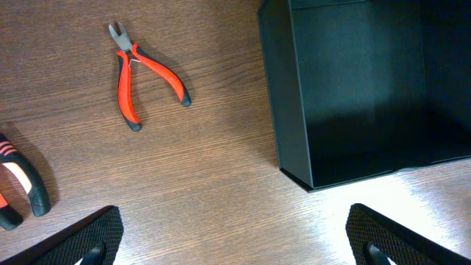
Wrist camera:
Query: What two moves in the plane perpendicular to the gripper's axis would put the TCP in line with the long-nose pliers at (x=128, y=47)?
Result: left by 10.8 cm and up by 4.4 cm
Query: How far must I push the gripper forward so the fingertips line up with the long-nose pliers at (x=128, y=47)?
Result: 18.3 cm
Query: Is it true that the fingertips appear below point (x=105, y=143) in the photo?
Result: yes
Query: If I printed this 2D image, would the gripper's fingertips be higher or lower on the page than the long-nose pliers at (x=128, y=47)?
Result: lower
